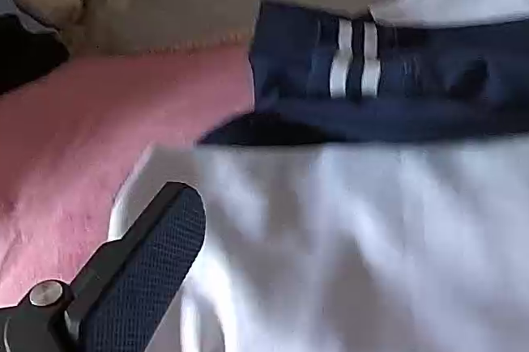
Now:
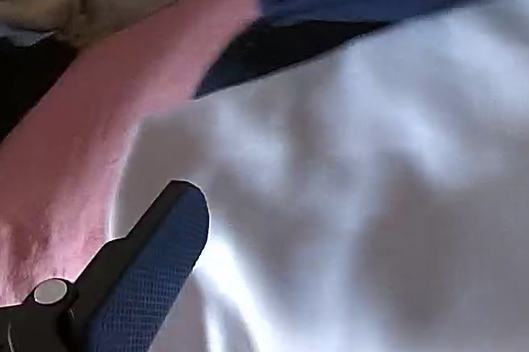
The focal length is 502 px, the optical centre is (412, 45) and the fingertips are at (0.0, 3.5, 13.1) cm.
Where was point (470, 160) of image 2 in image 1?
[399, 257]
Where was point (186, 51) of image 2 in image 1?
[177, 101]
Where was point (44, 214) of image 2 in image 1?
[14, 183]
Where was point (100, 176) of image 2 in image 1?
[81, 174]
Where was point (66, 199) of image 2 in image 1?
[40, 178]
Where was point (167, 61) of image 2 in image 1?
[156, 102]
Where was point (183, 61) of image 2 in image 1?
[173, 108]
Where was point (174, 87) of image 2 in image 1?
[165, 128]
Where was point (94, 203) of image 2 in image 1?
[74, 193]
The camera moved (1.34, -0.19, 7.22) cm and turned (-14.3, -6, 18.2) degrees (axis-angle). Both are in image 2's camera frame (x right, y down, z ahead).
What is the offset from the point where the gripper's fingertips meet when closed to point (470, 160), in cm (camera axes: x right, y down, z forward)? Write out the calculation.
Match in image 1: (399, 257)
Lens distortion: too large to triangulate
Estimated depth ≈ 13.0 cm
Right of the camera = (x - centre x) * depth / focal length = (470 - 412) * 13.0 / 502 = 1.5 cm
Down from the camera = (y - centre y) * depth / focal length = (160 - 45) * 13.0 / 502 = 3.0 cm
From the fingertips = (right, down, depth) - fingertips = (1.5, 3.0, 13.0) - (0.0, 3.5, 13.1) = (1.5, -0.5, -0.1) cm
Would closing now pinch that exact spot? yes
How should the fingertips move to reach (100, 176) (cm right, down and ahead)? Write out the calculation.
Match in image 1: (81, 174)
Lens distortion: noticeable, but triangulation still works here
Corrected for the turn = (81, 174) rotated by (14.3, 6, -18.2) degrees = (197, 123)
Disparity in x = 197 - 100 = 97 px
Pixels from centre = 197 - 412 = -215 px
Depth = (focal length * move right - pixels from centre * move ahead) / disparity = (502 * 1.34 - (-215) * 7.22) / 97 = (672.68 - (-1552.3)) / 97 = 2224.98 / 97 = 22.9 cm
Right of the camera ≈ -17.1 cm
Down from the camera ≈ 7.2 cm
From the fingertips = (right, down, depth) - fingertips = (-17.1, 7.2, 22.9) - (0.0, 3.5, 13.1) = (-17.1, 3.7, 9.8) cm
Would closing now pinch that exact spot? no
